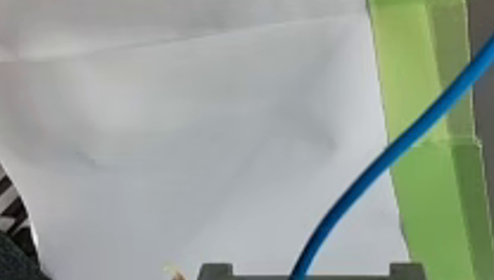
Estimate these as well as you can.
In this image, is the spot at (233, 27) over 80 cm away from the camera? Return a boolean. false
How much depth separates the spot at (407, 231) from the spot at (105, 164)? Looks like 6.6 cm.
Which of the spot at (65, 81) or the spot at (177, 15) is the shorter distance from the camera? The spot at (177, 15) is nearer.
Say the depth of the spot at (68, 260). Approximately 48.3 cm.
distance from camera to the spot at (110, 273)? I'd say 47.2 cm.
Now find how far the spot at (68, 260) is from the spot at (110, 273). Roughly 3.3 cm in a straight line.
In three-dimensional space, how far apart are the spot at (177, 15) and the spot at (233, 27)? The distance is about 3.0 cm.
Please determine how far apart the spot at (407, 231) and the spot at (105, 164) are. Straight line: 18.0 cm.
